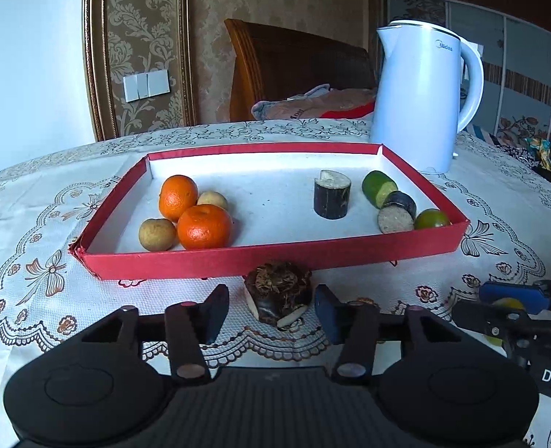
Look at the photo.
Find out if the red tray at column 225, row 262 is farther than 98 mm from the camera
Yes

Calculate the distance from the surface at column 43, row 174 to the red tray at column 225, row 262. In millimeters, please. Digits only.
472

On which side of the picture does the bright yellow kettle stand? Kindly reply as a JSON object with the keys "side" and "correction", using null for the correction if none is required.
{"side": "right", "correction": "The kettle is light blue, not bright yellow."}

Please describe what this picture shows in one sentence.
A black gripper is positioned around a small dark brown, roughly round object on a patterned tablecloth, in front of a red-rimmed tray holding several rounded items, with a kettle standing behind it.

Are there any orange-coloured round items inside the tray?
Yes, there are orange-coloured round items inside the tray.

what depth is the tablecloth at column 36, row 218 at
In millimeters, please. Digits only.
255

